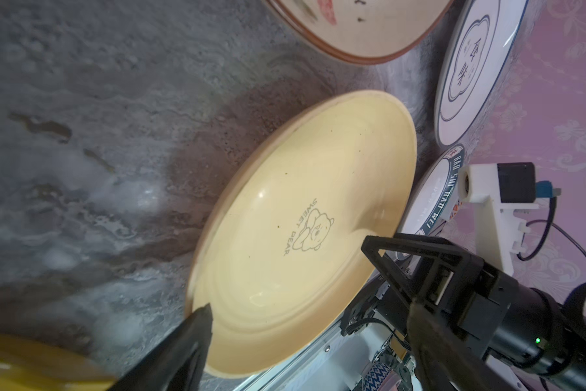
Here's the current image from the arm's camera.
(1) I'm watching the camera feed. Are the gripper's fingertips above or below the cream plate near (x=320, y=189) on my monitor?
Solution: below
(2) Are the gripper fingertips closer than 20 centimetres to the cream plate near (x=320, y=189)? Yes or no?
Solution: yes
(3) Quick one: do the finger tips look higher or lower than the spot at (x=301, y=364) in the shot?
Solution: higher
